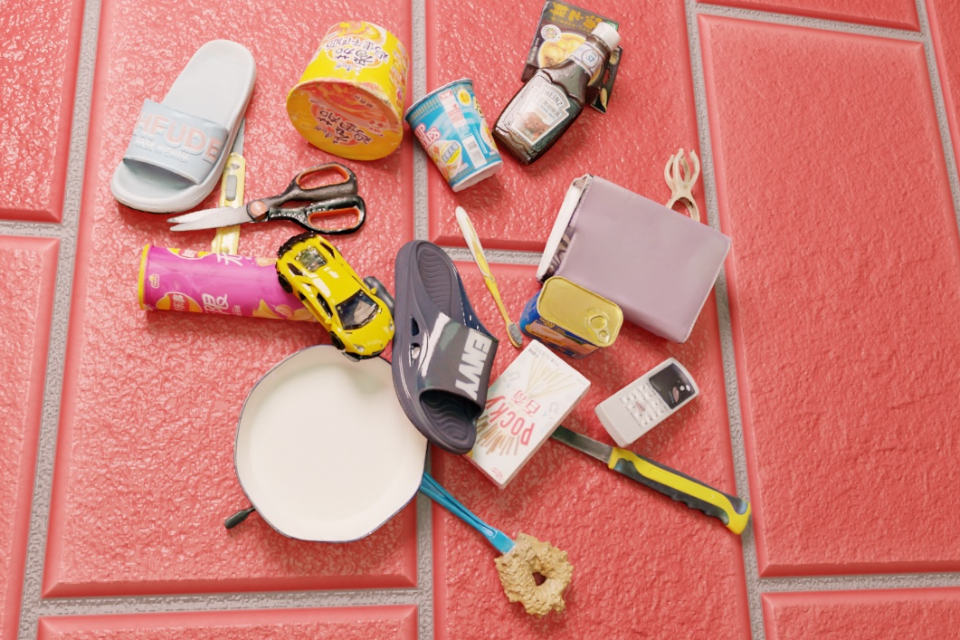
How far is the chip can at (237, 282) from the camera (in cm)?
91.7
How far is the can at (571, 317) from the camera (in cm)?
98.5
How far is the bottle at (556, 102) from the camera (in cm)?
104.8
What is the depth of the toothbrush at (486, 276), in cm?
101.3
